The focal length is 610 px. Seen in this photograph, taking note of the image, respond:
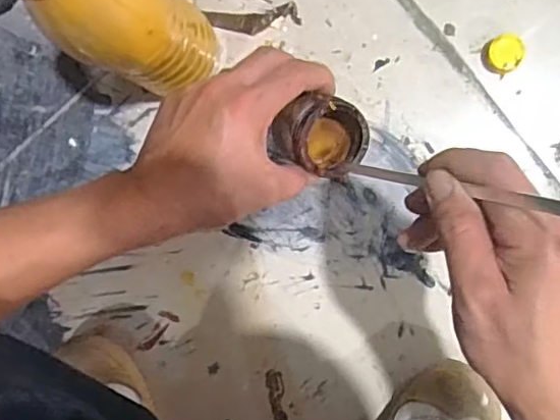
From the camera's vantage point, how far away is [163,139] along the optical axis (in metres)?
0.40

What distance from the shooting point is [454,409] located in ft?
1.59

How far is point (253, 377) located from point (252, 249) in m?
0.12

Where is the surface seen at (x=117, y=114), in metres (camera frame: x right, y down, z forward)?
(-0.141, -0.083, 0.558)

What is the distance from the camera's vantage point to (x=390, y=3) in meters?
0.52

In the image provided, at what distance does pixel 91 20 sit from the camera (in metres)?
0.34

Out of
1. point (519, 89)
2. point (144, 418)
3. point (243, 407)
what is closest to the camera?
point (144, 418)

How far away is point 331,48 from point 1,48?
0.942 feet

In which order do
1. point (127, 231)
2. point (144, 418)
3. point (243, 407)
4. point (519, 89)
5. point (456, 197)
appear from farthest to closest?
point (243, 407) > point (519, 89) > point (144, 418) > point (127, 231) > point (456, 197)

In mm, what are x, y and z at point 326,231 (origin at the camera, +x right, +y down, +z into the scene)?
(41, 19, 538)

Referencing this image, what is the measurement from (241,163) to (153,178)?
5.4cm

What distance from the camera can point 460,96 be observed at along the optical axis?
51.4 centimetres

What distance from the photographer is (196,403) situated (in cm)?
56.2

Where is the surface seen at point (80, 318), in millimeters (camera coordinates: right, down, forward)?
(-181, 100, 577)

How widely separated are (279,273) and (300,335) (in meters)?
0.06

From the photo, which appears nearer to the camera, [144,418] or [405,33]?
[144,418]

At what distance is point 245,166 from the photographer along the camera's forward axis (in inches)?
15.35

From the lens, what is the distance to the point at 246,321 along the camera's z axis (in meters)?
0.55

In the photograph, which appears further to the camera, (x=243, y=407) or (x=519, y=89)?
(x=243, y=407)

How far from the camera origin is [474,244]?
0.930ft

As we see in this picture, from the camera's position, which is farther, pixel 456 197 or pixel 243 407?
pixel 243 407

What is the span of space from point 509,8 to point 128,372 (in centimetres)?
44.7

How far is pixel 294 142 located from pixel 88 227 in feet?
0.49
